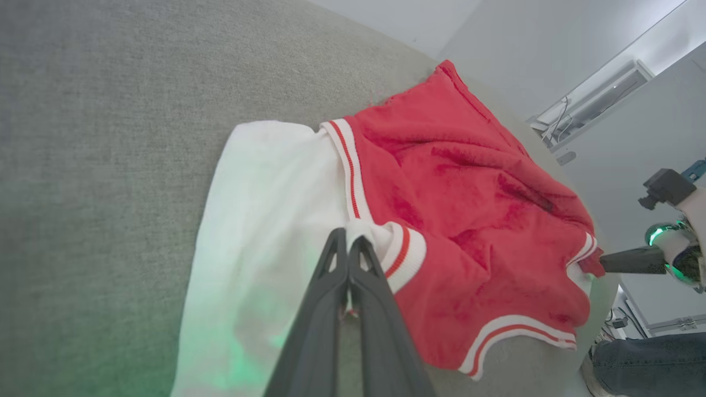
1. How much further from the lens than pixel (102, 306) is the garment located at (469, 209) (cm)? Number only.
11.5
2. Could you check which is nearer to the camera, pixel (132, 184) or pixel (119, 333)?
pixel (119, 333)
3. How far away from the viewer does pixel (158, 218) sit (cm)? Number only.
10.4
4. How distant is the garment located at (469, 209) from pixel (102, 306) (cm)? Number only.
20.5
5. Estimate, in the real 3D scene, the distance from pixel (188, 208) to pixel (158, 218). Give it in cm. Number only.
1.1
